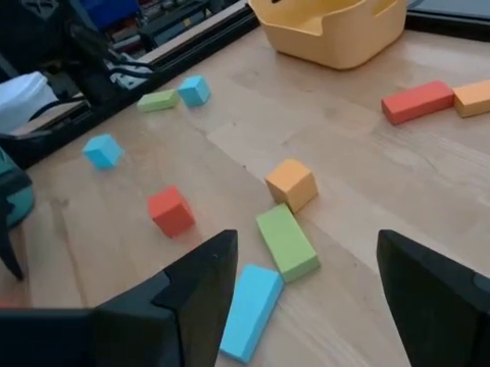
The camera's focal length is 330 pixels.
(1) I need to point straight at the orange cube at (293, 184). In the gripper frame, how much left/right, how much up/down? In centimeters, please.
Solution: right: 0.3 / down: 3.9
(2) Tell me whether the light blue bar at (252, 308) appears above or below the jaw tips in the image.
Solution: below
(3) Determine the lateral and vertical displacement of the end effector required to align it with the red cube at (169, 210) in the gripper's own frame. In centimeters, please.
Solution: left: 10.4 / down: 6.9
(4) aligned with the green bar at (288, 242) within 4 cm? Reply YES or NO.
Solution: NO
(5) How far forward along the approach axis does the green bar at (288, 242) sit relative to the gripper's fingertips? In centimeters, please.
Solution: 12.5
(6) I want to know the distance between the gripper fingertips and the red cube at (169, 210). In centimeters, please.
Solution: 21.2
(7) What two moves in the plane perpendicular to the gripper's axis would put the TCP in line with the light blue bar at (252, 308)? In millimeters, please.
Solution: left: 26 / down: 101
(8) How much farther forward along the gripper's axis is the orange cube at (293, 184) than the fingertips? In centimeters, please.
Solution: 15.9
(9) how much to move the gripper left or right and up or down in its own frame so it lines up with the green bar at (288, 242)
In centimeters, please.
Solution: left: 0.1 / down: 7.3
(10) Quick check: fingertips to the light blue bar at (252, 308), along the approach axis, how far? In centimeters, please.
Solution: 8.4
